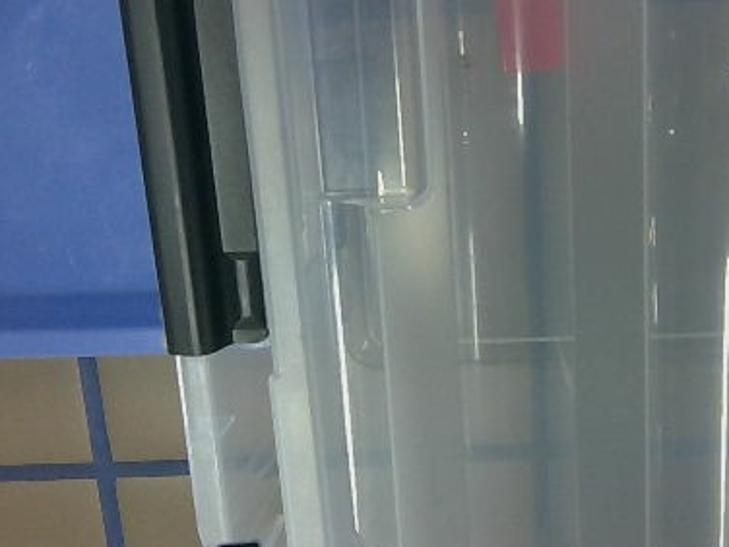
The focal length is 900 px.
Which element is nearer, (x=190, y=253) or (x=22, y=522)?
(x=190, y=253)

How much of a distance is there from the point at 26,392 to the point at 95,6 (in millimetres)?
209

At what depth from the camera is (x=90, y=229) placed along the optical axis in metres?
0.47

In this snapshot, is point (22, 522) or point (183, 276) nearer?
point (183, 276)

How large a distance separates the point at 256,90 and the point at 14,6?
9.17 inches

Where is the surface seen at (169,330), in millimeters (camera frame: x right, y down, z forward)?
(-61, 18, 293)

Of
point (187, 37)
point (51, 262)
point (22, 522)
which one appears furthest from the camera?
point (22, 522)

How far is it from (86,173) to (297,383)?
0.22m

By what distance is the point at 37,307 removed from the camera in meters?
0.48

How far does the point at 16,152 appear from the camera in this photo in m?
0.47

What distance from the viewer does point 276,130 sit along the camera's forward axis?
274 mm

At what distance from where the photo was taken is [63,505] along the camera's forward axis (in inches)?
20.73

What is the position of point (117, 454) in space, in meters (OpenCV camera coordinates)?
(-0.134, 0.099, 0.513)

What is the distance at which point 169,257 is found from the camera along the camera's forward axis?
286 millimetres

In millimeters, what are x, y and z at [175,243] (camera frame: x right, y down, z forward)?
(-58, -9, 285)

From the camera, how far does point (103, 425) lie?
50.9 centimetres

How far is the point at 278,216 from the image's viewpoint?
0.28 meters

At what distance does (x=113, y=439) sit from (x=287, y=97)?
29.9 centimetres

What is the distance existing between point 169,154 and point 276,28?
0.163ft

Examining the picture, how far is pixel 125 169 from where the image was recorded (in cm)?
46.2

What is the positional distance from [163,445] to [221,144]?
10.65 inches

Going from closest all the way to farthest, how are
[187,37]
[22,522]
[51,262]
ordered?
[187,37] → [51,262] → [22,522]
